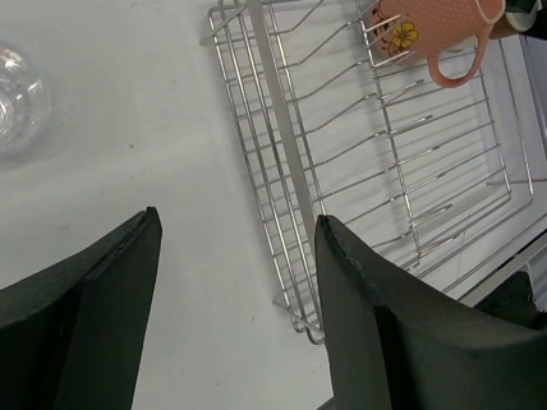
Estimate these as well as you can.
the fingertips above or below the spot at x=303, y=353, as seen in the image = above
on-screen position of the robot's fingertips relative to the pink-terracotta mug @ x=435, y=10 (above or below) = below
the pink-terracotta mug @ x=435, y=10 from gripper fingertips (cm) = 36.8
